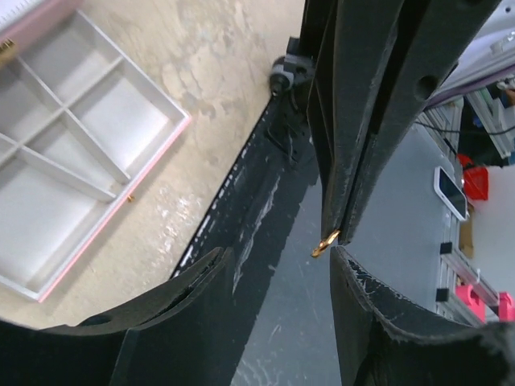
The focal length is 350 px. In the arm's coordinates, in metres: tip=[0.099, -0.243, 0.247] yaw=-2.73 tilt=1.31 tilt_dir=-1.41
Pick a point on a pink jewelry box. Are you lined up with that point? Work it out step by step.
Pink jewelry box: at (67, 124)
Going straight down, the gripper lands at: (115, 296)
Gap right in the picture ≈ -0.072 m
Gap up in the picture ≈ 0.140 m
Picture right, in the arm's axes = (cos(yaw), sin(yaw)) = (cos(-2.73), sin(-2.73)) = (-0.916, -0.400)
Picture up, in the arm's axes = (-sin(yaw), cos(yaw)) = (0.400, -0.916)
Move = gap right × picture right + gap up × picture up = -0.072 × (-0.916, -0.400) + 0.140 × (0.400, -0.916) = (0.122, -0.099) m
Target = tip + move = (0.099, -0.243) + (0.122, -0.099) = (0.221, -0.342) m
Length of the move = √(0.122² + (-0.099)²) = 0.157 m
Lined up (within 0.02 m)? 0.157 ≥ 0.02, so no
